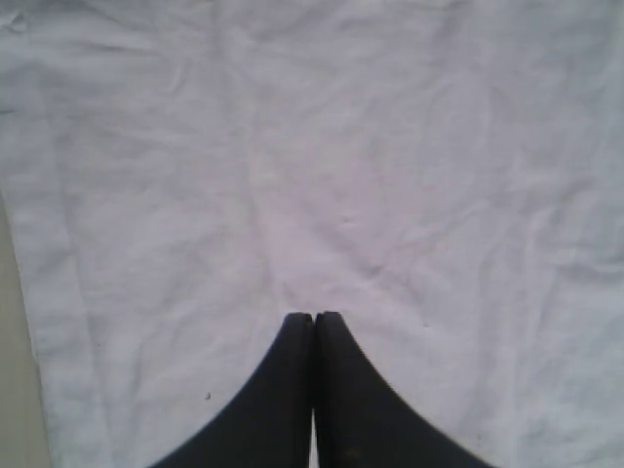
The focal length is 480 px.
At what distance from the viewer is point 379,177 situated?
0.26 metres

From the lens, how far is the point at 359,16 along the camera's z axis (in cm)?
25.2

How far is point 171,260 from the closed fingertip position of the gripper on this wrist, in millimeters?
145

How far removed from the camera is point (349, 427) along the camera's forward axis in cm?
7.0

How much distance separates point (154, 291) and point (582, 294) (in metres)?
0.24

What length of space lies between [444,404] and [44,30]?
28.6 centimetres

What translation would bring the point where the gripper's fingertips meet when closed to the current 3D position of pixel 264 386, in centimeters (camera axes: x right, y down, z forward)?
(-0.9, -0.5, -3.8)

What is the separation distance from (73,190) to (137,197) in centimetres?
3.0

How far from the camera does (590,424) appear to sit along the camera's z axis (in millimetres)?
295

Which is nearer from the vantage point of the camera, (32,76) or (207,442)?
(207,442)

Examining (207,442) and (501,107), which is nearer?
(207,442)

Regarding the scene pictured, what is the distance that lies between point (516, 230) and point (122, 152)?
216mm

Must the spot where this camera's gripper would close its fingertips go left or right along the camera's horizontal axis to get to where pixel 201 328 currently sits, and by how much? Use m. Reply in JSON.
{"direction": "left", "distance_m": 0.058}

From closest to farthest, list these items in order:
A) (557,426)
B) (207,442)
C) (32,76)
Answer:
(207,442) < (32,76) < (557,426)

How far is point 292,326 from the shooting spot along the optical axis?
10.7 cm

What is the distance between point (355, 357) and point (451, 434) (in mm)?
222

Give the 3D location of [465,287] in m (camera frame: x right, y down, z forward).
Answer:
(0.088, 0.040, 0.273)

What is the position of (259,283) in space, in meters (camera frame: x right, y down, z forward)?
(-0.026, 0.035, 0.253)

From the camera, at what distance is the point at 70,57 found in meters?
0.23

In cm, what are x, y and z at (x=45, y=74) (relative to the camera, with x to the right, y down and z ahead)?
(-12.7, -6.8, 23.3)

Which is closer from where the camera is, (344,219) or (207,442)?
(207,442)

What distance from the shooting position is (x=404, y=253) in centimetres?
26.4

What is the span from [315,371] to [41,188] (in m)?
0.20

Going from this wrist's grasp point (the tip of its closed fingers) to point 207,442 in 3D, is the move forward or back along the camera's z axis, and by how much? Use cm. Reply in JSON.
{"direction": "back", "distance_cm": 5.4}

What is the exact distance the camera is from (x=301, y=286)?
0.844 feet

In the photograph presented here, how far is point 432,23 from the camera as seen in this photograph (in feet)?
0.83

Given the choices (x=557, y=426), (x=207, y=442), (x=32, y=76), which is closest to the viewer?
(x=207, y=442)
